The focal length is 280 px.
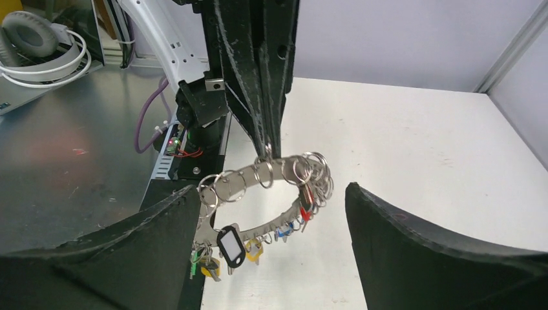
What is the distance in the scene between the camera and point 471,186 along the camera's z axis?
558 millimetres

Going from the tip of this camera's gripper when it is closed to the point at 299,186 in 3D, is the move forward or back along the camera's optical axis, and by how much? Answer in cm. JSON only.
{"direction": "forward", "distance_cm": 5.8}

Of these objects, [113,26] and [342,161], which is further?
[113,26]

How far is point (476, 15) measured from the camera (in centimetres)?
68.1

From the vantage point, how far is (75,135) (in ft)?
1.825

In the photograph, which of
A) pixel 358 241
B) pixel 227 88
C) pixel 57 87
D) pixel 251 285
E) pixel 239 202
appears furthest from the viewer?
pixel 57 87

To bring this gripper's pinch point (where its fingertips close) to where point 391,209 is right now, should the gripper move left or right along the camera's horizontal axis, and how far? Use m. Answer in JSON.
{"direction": "right", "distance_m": 0.046}

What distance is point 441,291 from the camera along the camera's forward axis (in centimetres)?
6.4

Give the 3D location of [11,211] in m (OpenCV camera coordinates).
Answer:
(-0.422, 0.087, 0.444)

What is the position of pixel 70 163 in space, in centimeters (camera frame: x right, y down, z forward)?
(-37.8, 1.2, 51.2)

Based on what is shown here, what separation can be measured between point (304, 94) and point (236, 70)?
53.4cm

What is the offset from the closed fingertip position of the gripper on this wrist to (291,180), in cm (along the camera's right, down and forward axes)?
(1.4, -0.1, 5.3)

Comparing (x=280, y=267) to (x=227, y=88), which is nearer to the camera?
(x=227, y=88)

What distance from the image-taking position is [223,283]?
401 mm

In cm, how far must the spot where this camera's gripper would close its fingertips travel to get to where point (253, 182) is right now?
5.0

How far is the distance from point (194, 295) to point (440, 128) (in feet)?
2.106

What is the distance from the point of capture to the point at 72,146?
537 mm

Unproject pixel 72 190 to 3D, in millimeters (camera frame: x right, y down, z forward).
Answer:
(-348, 58, 476)

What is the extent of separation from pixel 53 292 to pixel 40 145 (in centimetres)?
63.2

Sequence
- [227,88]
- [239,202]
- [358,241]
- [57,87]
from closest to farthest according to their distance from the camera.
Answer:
[358,241] → [227,88] → [239,202] → [57,87]

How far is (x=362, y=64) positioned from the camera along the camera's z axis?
80.1cm

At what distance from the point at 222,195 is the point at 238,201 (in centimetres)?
29.9

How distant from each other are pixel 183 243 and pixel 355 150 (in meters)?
0.521

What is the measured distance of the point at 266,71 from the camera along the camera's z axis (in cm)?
19.4

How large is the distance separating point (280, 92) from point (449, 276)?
15.9 centimetres

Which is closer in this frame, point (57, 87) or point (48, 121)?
point (48, 121)

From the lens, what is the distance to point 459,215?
0.511 meters
